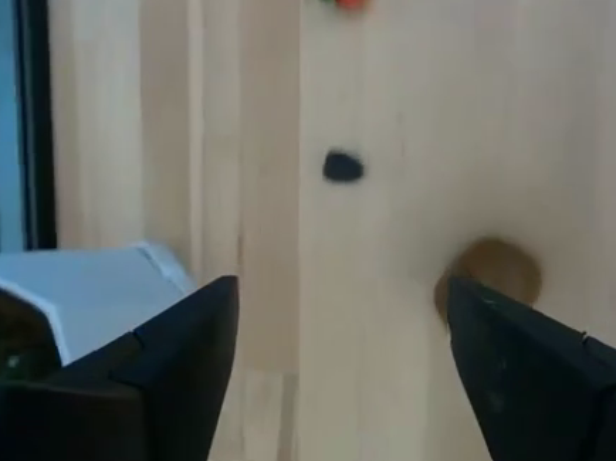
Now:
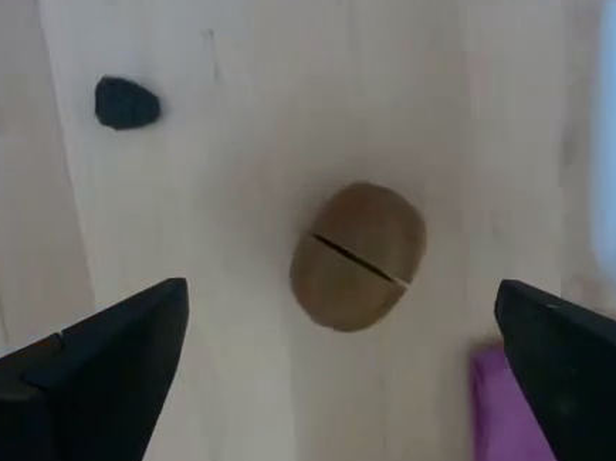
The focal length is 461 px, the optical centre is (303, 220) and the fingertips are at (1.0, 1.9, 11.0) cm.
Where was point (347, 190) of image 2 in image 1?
[481, 242]
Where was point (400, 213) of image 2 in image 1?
[521, 262]
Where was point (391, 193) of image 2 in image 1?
[516, 247]
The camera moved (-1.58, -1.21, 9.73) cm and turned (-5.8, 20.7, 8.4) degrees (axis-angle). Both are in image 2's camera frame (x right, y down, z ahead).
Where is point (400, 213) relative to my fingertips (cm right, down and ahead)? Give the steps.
In image 1: (521, 262)
Lens distortion: small
With the camera's turn undone = (521, 262) rotated by (5.8, -20.7, -8.4) degrees = (341, 196)
Disparity in x = 341 - 400 = -59 px
Pixels from centre = 341 - 303 = 38 px
Depth = (focal length · move right - pixels from centre · move ahead) / disparity = (461 · (-1.58) - 38 · 9.73) / (-59) = (-728.38 - 369.74) / (-59) = -1098.12 / (-59) = 18.6 cm
Right of the camera = (x - centre x) · depth / focal length = (400 - 303) · 18.6 / 461 = 3.9 cm
Down from the camera = (y - centre y) · depth / focal length = (213 - 220) · 18.6 / 461 = -0.3 cm
From the fingertips = (right, down, depth) - fingertips = (3.9, -0.3, 18.6) - (1.0, 1.9, 11.0) = (2.9, -2.2, 7.6) cm
If I closed now, would that point be between the fingertips? no
